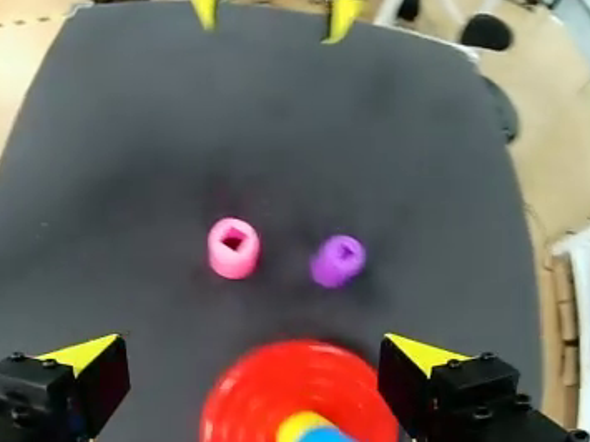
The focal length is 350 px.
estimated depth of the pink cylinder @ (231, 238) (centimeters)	28.3
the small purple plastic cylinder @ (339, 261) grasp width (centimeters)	3.6
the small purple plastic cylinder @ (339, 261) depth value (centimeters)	27.8
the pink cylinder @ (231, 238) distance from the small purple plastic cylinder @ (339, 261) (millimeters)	89
